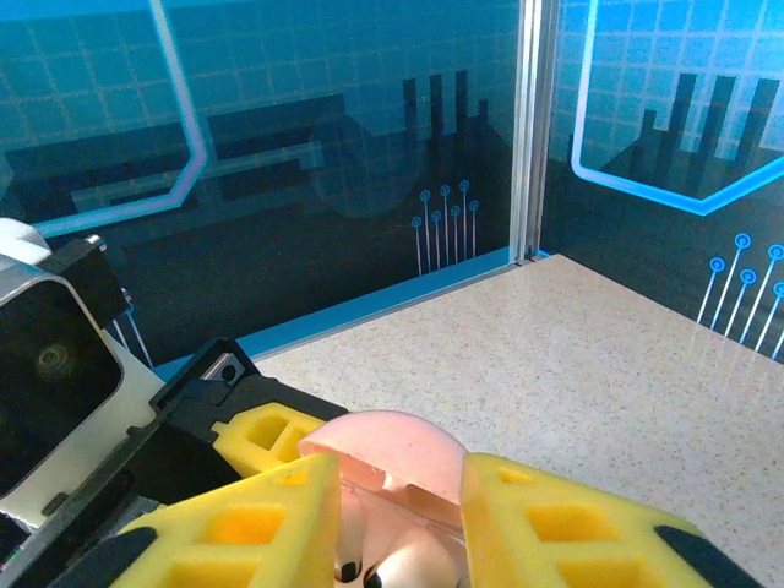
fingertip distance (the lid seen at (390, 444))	0.9 centimetres
